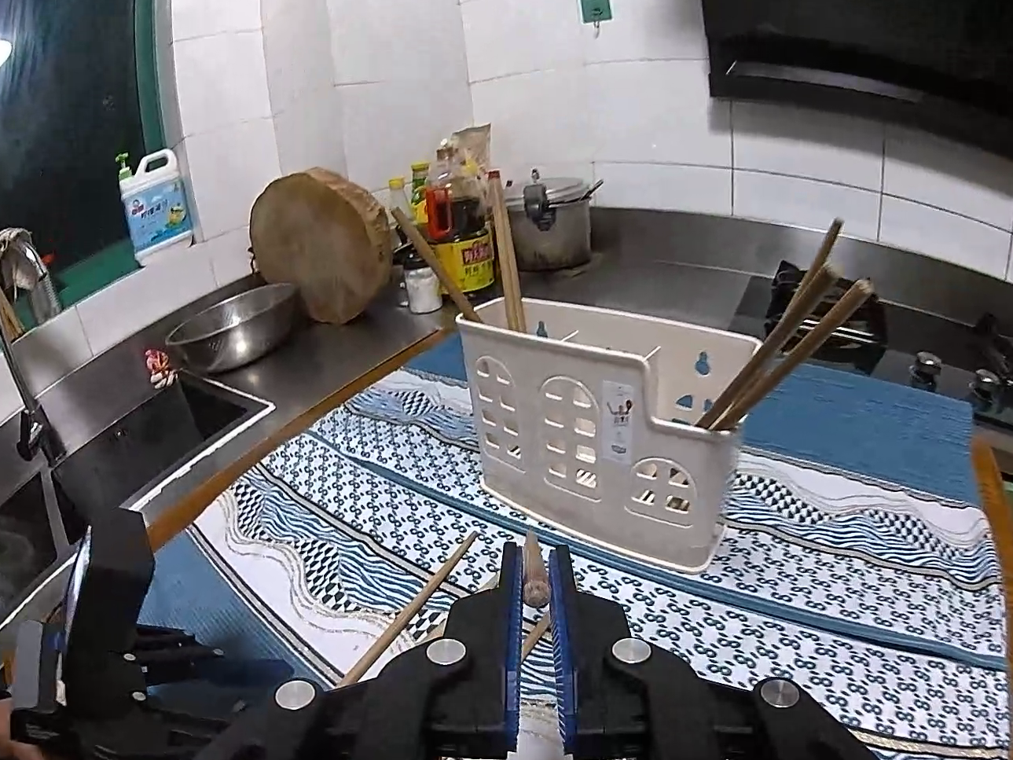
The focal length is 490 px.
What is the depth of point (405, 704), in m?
0.065
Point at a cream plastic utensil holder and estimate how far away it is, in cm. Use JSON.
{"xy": [589, 404], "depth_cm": 27.8}
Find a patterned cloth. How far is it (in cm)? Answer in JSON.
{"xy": [851, 585], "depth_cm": 26.3}
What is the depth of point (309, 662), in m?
0.272
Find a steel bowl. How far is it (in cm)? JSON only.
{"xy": [253, 322], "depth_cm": 71.3}
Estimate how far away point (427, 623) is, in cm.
29.5
